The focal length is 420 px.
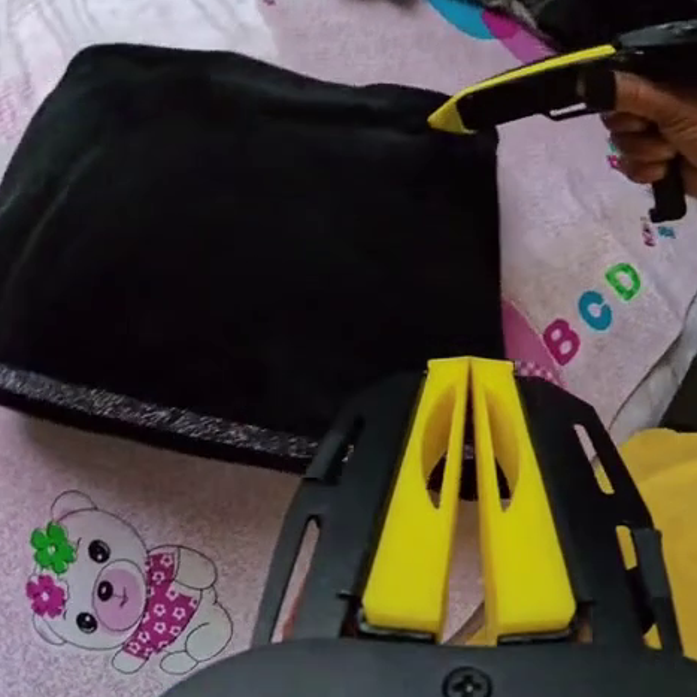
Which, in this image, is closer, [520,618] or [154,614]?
[520,618]

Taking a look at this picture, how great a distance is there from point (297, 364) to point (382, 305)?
0.057 meters

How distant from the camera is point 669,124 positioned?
0.158m

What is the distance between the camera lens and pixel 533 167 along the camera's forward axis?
34.7 cm

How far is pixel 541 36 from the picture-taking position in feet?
1.335

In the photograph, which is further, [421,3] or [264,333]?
[421,3]

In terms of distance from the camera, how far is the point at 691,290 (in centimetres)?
36.9

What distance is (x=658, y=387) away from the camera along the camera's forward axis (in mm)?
323

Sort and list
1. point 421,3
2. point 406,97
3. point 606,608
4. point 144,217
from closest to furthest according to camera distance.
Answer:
point 606,608
point 144,217
point 406,97
point 421,3

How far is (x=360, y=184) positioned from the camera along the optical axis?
0.243m

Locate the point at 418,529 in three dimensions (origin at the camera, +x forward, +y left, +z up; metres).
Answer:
(0.073, -0.012, -0.033)

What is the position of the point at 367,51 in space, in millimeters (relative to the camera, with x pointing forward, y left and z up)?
(331, -3, 268)

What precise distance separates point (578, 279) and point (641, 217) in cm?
15.3

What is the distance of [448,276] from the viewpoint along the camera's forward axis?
0.246m

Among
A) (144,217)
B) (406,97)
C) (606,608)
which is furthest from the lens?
(406,97)

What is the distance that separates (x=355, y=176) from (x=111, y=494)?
23.3cm

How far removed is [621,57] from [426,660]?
25.0 centimetres

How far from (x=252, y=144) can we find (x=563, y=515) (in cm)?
24.1

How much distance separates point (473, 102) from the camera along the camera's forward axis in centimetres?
20.9

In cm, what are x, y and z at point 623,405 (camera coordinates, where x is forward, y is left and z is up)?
(30.8, -23.5, -4.8)

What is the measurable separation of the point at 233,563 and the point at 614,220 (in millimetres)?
445

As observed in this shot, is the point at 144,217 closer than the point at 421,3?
Yes

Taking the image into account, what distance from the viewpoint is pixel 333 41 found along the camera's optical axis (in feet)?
1.065
